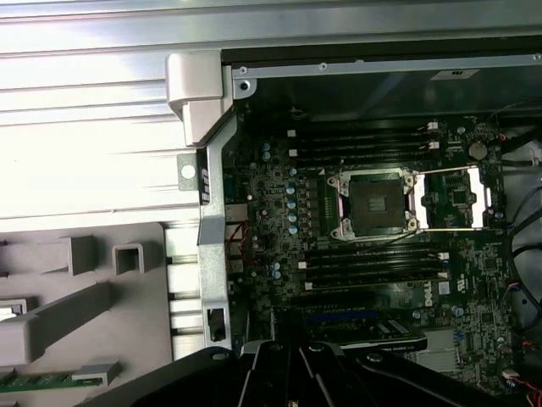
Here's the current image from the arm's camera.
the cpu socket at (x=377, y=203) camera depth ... 35.7cm
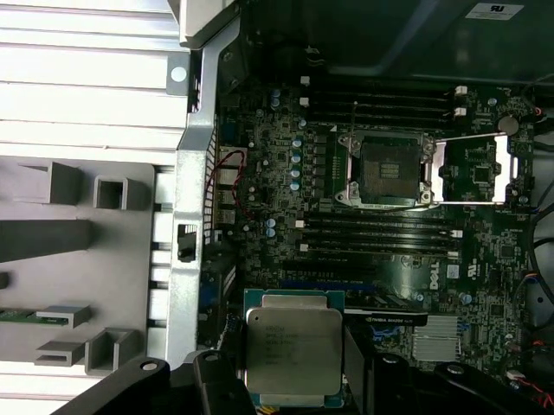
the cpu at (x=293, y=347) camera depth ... 15.1cm
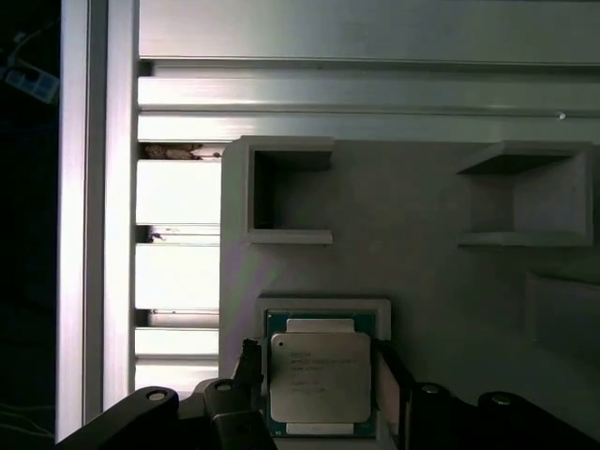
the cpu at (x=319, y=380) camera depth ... 15.4cm
